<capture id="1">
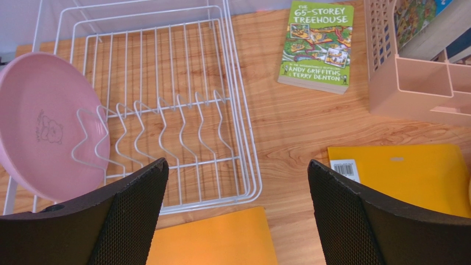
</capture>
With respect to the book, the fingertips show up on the left side of the frame.
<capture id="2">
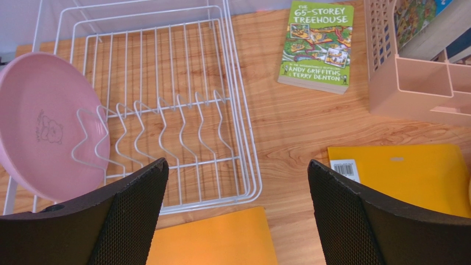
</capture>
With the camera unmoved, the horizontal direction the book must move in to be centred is left.
